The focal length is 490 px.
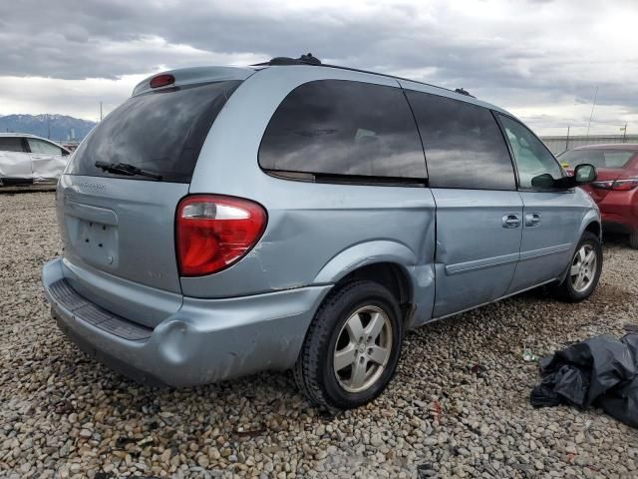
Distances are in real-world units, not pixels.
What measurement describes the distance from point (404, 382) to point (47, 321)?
106 inches

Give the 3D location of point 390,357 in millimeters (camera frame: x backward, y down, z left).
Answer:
(-2715, 656, -396)

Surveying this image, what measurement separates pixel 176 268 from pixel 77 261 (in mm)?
930

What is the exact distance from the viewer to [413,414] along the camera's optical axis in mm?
2633

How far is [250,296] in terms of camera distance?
6.71 feet

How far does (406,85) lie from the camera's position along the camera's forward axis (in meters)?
2.94

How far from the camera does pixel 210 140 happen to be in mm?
2049

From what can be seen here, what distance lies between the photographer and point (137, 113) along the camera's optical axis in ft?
8.36

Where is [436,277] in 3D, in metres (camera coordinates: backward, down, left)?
(-2.85, 0.22, -0.68)

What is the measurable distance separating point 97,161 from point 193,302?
1053 millimetres

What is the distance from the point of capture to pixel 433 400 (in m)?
2.78

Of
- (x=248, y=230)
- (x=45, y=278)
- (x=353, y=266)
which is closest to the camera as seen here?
(x=248, y=230)

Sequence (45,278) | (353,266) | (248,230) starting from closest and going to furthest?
1. (248,230)
2. (353,266)
3. (45,278)

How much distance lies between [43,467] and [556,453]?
2358mm

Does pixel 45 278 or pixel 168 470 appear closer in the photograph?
pixel 168 470

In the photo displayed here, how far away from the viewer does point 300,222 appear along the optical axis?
2.13m

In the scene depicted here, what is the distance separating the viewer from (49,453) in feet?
7.33

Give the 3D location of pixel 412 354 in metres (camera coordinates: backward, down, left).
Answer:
(-3.35, 0.79, -0.64)

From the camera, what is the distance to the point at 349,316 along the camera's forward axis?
2.43m

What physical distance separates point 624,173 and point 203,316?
684 cm

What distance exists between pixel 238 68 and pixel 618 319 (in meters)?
3.76

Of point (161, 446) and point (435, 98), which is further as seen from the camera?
point (435, 98)

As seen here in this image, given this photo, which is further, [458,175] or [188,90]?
[458,175]
